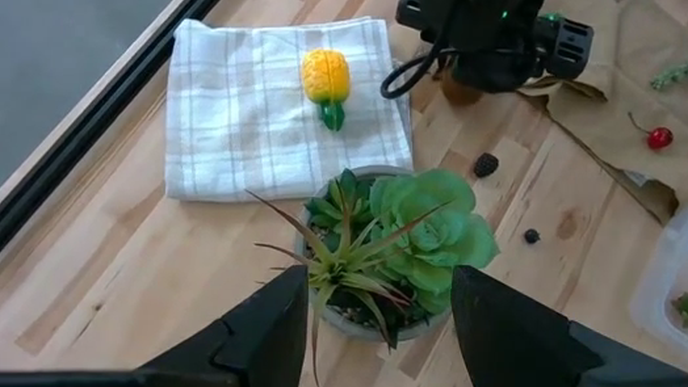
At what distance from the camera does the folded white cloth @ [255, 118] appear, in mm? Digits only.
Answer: 445
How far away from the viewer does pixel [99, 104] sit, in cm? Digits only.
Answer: 44.9
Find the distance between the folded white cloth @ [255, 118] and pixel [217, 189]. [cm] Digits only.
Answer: 8.5
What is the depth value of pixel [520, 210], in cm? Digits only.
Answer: 45.6
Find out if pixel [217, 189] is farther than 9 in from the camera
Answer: yep
